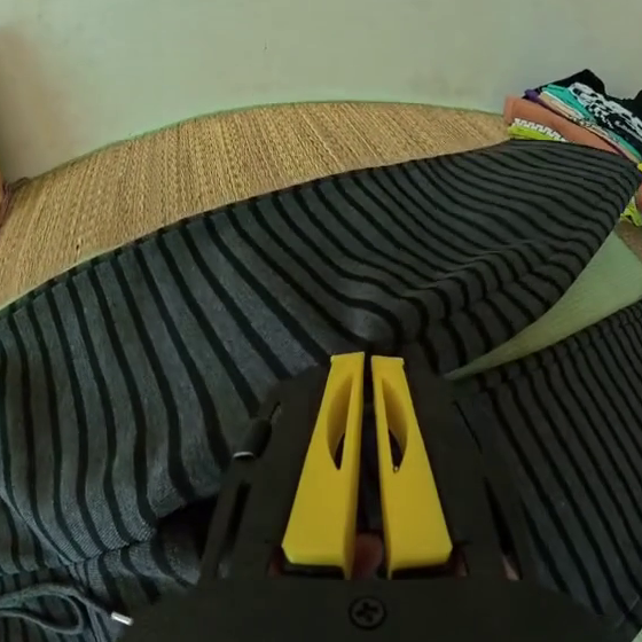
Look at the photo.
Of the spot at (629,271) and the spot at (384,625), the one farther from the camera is the spot at (629,271).
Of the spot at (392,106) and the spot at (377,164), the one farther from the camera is the spot at (392,106).
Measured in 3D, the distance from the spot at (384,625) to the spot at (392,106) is 807 mm.
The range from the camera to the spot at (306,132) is 519 mm.
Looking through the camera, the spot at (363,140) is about 518 mm away.
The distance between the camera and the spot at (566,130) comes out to 540 mm.
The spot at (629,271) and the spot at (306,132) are 627 mm apart.
